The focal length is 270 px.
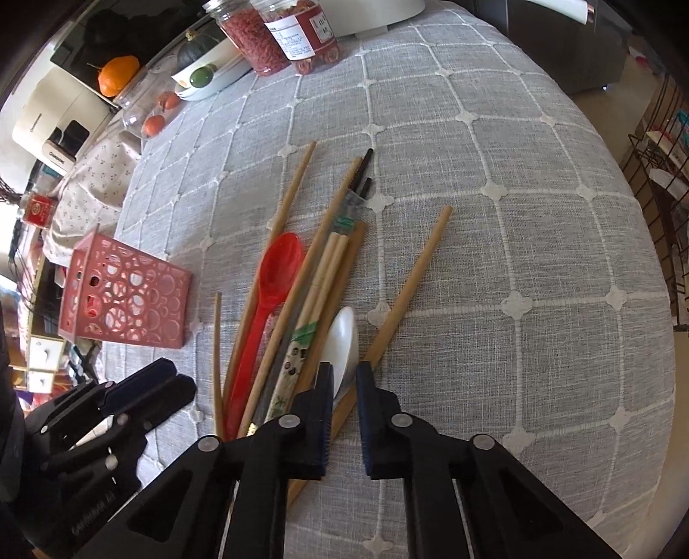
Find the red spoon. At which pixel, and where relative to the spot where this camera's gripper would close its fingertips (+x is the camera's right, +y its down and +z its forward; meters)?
(271, 284), offset (-0.047, -0.048, 0.030)

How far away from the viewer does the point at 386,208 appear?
150mm

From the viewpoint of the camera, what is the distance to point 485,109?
139mm

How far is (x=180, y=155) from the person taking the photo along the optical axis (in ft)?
0.824

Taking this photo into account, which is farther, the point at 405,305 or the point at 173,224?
the point at 173,224

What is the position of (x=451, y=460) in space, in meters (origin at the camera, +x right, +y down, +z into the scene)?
(0.030, 0.045, 0.061)

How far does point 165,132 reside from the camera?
0.972 feet

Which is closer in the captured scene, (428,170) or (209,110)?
(428,170)

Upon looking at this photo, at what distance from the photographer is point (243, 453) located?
0.215 feet

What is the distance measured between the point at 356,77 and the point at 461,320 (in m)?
0.235

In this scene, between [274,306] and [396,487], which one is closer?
[396,487]

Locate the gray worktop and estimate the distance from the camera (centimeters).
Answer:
(517, 241), 12.1 centimeters

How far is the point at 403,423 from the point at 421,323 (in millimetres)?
66

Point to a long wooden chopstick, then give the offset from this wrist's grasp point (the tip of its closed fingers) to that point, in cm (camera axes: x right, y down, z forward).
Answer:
[409, 288], offset (3.2, -4.4, 0.5)

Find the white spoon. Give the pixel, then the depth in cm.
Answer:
[345,340], 12.6 cm

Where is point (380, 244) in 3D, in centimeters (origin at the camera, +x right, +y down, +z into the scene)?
(1.9, -3.3, 14.8)

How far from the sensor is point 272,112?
0.681 ft

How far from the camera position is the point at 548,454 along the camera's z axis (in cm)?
9.1

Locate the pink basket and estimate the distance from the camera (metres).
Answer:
(125, 297), 0.134 metres

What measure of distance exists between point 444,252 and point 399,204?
0.040 metres

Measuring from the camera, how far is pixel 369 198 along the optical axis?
155 millimetres

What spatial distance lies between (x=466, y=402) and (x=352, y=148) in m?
0.178
